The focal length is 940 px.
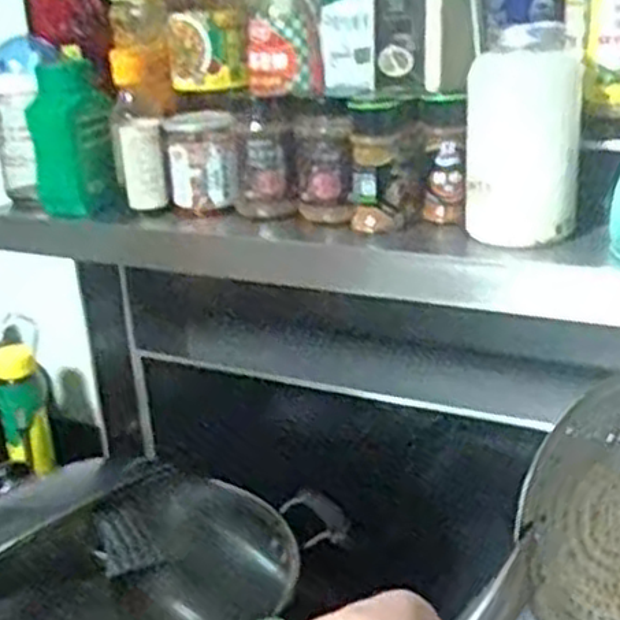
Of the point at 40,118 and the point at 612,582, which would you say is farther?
the point at 40,118

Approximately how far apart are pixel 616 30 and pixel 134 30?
465 mm

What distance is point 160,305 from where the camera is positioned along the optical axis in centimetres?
103.2

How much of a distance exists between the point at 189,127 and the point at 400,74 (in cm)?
18.7

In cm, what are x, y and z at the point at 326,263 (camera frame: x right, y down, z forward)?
(1.4, -4.0, 82.5)

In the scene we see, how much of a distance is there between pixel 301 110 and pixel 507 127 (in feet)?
0.61

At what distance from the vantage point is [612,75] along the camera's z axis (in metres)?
0.71

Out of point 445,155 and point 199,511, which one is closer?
point 445,155

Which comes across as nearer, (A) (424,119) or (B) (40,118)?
(A) (424,119)

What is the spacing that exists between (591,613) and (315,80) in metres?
0.52

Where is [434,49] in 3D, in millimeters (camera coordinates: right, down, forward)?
(102, -215, 798)

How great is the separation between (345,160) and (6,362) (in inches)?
22.82

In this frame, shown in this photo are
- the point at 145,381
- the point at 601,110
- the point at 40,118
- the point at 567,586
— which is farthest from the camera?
the point at 145,381

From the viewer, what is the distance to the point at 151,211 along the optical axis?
86.4cm

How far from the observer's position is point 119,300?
3.434 feet

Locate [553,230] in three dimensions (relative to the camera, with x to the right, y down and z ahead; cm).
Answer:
(17.6, -5.7, 69.9)

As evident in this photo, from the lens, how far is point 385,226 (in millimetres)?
760

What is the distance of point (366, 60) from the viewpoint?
85.3 centimetres

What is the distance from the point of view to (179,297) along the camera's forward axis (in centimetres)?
103.3

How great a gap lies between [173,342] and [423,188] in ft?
1.36

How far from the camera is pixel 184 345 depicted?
42.65 inches

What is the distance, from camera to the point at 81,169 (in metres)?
0.87

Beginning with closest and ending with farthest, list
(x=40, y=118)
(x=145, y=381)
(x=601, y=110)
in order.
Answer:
(x=601, y=110), (x=40, y=118), (x=145, y=381)
